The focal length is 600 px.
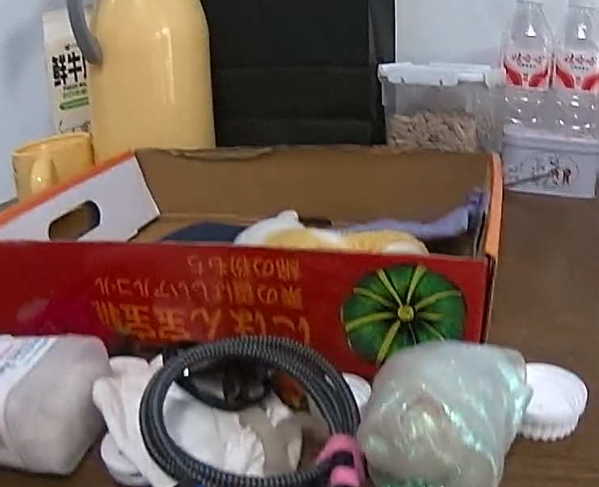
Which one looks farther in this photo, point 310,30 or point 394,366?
point 310,30

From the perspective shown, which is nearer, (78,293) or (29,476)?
(29,476)

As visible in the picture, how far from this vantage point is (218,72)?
70.4cm

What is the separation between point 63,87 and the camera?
0.700m

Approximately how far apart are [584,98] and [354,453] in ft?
1.814

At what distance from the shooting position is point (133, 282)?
0.309 m

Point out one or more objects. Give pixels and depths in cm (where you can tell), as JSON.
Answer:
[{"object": "clear plastic jar", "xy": [14, 401]}, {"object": "yellow thermos", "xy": [151, 48], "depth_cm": 57.5}, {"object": "plush toy", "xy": [319, 237]}, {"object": "coiled braided cable", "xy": [247, 425]}, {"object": "tin", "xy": [552, 164], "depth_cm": 57.3}]

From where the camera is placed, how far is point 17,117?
0.979 metres

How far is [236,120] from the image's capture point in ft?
2.340

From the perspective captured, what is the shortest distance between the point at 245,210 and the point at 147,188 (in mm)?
100

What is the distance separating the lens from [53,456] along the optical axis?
230 mm

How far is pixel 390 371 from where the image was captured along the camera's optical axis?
202mm

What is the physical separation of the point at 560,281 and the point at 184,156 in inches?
13.11

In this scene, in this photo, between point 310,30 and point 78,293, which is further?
point 310,30

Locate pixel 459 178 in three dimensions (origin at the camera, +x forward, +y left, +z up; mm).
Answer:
(460, -125, 53)

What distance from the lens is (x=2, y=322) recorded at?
0.358 m

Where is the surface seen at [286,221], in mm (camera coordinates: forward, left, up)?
(377, 8, 14)

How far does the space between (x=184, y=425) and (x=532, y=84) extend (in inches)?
21.96
